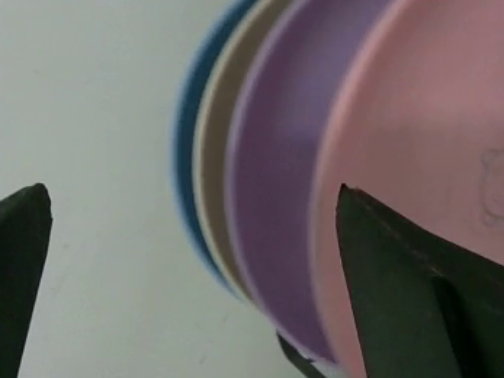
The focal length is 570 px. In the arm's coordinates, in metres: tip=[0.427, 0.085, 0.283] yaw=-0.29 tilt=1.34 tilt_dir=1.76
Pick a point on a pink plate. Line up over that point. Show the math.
Pink plate: at (503, 111)
Where the gripper would land: (425, 200)
Gap right in the image ≈ 0.015 m
Gap up in the image ≈ 0.030 m
Image right, in the arm's axes = (cos(yaw), sin(yaw)) = (cos(-0.29), sin(-0.29)) = (0.958, -0.286)
Image up, in the arm's axes = (-sin(yaw), cos(yaw)) = (0.286, 0.958)
Move = gap right × image right + gap up × image up = 0.015 × (0.958, -0.286) + 0.030 × (0.286, 0.958) = (0.023, 0.024) m
New position = tip + move = (0.427, 0.085) + (0.023, 0.024) = (0.450, 0.109) m
Length of the move = √(0.023² + 0.024²) = 0.033 m
Lined up to begin with (within 0.02 m)? 0.033 ≥ 0.02, so no
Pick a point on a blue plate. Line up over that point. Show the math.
Blue plate: at (188, 118)
Where the gripper would land: (425, 200)
Gap right in the image ≈ -0.097 m
Gap up in the image ≈ 0.041 m
Image right, in the arm's axes = (cos(yaw), sin(yaw)) = (cos(-0.29), sin(-0.29)) = (0.958, -0.286)
Image up, in the arm's axes = (-sin(yaw), cos(yaw)) = (0.286, 0.958)
Move = gap right × image right + gap up × image up = -0.097 × (0.958, -0.286) + 0.041 × (0.286, 0.958) = (-0.081, 0.067) m
New position = tip + move = (0.427, 0.085) + (-0.081, 0.067) = (0.346, 0.152) m
Length of the move = √((-0.081)² + 0.067²) = 0.105 m
Lined up to begin with (within 0.02 m)? 0.105 ≥ 0.02, so no
